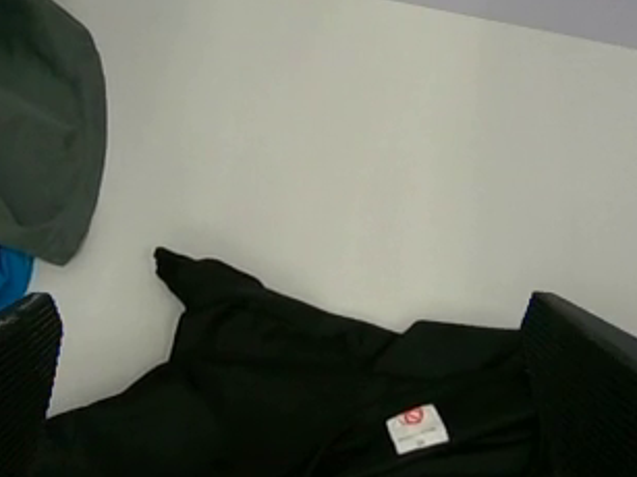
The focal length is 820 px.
The picture puts the spot at (635,21) at a depth of 646 millimeters.
From the viewpoint of this photo, the spot at (534,110) is 632 millimeters away.
Of the spot at (548,162) and the spot at (534,475), the camera is farther from the spot at (548,162).
From the look of it, the spot at (635,156) is 620 millimeters from the camera.
The depth of the spot at (208,233) is 557 millimeters.
The spot at (262,266) is at a depth of 548 millimeters.
